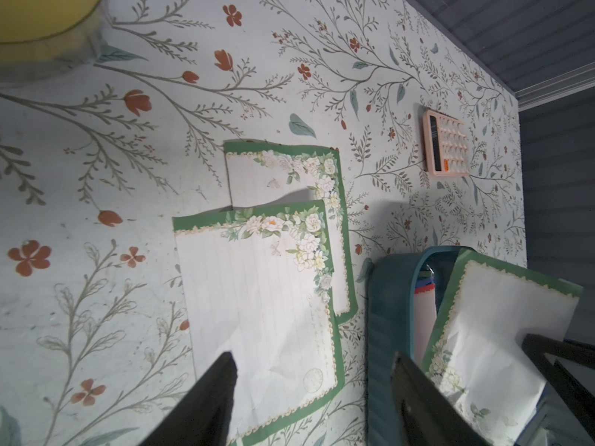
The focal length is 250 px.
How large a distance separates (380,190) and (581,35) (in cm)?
56.2

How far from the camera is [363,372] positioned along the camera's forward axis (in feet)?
0.875

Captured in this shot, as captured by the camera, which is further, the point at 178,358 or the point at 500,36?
the point at 500,36

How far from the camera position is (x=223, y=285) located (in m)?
0.195

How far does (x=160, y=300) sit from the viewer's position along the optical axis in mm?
174

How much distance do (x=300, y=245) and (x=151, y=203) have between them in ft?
0.398

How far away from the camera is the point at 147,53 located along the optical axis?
0.582 feet

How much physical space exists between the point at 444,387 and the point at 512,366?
0.063 m

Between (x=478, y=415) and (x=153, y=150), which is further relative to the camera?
(x=478, y=415)

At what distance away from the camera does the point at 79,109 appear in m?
0.158

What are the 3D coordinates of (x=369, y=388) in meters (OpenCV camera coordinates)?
(0.076, 0.162, 0.258)

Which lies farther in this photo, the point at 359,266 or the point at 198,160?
the point at 359,266

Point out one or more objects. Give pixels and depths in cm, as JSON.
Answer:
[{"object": "pinkish calculator", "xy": [444, 145], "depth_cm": 35.4}]

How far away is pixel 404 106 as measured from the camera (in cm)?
33.2

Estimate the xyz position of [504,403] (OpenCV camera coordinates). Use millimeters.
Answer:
(192, 156, 220)

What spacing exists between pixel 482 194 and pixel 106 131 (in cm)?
55.4

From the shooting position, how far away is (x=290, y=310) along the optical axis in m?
0.223

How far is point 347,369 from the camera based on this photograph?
0.256 metres
